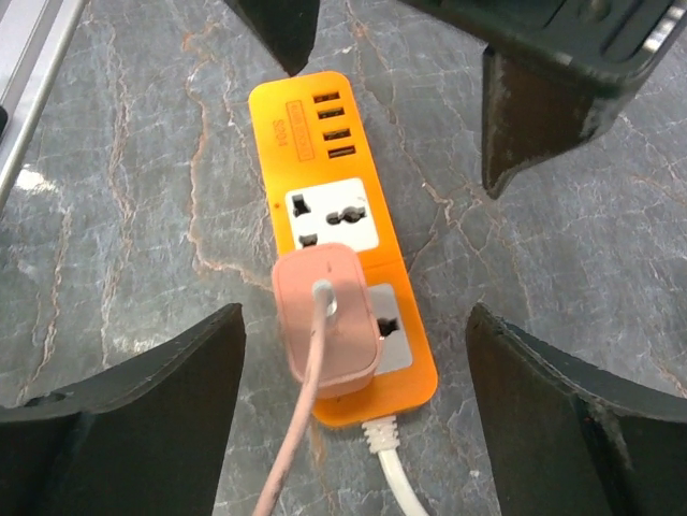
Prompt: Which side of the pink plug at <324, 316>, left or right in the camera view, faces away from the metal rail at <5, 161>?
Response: right

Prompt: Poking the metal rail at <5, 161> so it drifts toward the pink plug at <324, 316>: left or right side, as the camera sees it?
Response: left

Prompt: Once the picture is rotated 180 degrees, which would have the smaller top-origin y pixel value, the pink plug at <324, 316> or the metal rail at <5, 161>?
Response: the pink plug

